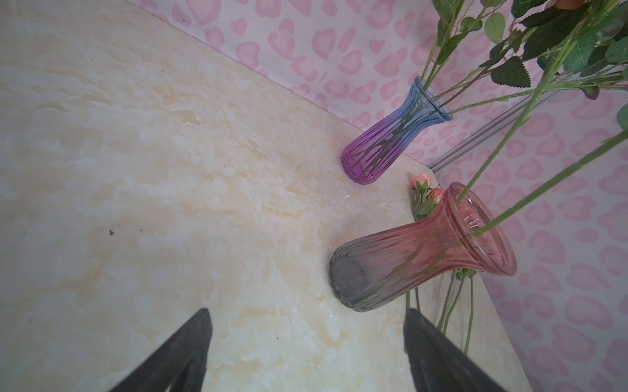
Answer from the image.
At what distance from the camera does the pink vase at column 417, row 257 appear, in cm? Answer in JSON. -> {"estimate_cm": 26.2}
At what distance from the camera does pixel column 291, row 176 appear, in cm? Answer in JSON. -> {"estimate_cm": 42.6}
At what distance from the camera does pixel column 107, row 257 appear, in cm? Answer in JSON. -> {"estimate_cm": 22.4}
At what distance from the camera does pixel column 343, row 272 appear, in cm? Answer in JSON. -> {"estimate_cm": 33.6}
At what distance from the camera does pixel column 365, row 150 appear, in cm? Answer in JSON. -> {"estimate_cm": 48.8}
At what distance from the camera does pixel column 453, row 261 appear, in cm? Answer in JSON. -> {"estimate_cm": 23.2}
